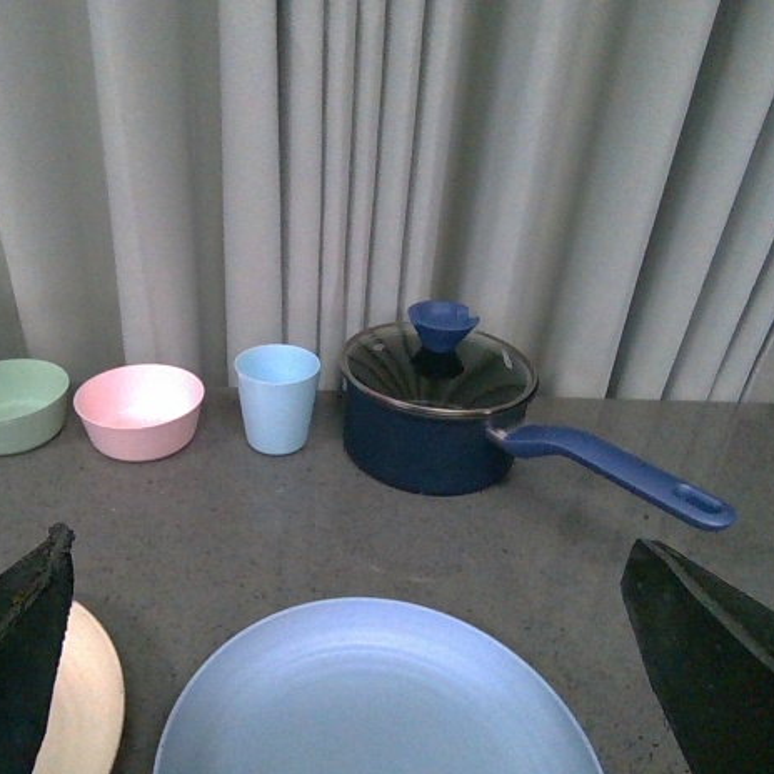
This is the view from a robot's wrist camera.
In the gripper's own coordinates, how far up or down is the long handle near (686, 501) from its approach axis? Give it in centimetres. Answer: 19 centimetres down
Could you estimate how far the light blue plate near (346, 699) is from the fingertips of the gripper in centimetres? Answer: 32 centimetres
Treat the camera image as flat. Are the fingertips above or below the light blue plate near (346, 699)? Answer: above
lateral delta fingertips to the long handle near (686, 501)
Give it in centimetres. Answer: 24 centimetres to the right
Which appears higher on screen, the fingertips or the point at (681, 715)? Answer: the fingertips
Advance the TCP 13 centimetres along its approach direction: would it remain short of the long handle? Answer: yes
